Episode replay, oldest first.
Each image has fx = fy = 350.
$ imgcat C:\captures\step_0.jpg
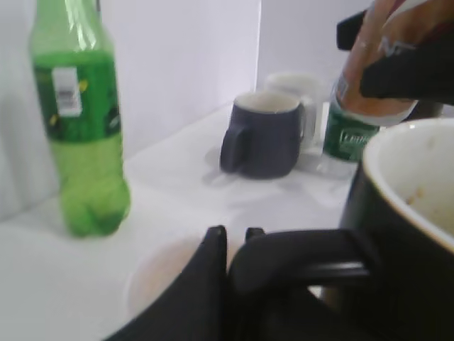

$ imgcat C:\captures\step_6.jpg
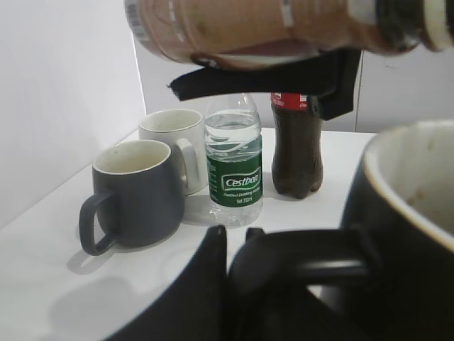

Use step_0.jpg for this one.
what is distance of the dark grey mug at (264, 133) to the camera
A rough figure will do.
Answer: 0.39 metres or so.
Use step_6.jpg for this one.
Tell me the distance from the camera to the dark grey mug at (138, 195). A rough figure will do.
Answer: The depth is 0.33 metres.
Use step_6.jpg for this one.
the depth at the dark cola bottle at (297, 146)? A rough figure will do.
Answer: I'd say 0.39 metres.
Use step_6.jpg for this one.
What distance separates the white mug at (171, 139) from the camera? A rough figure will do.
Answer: Around 0.40 metres.
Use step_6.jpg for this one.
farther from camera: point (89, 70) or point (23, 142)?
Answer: Point (89, 70) is further away.
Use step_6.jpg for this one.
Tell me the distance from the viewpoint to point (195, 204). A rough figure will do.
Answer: About 0.42 metres from the camera.
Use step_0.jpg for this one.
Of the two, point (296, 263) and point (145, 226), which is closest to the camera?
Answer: The nearer one is point (296, 263).
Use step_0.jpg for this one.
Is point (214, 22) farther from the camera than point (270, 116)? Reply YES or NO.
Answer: YES
